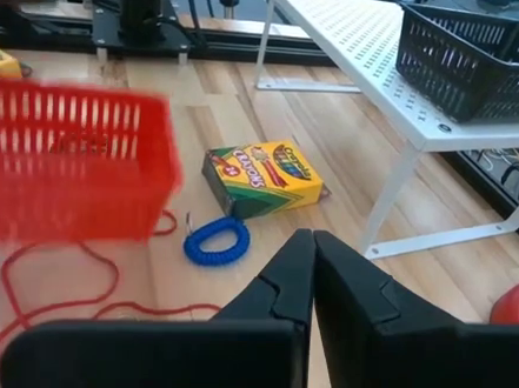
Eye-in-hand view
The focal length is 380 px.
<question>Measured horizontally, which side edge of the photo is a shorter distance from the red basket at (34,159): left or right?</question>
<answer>left</answer>
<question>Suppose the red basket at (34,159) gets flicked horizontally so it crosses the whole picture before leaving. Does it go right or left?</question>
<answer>right</answer>
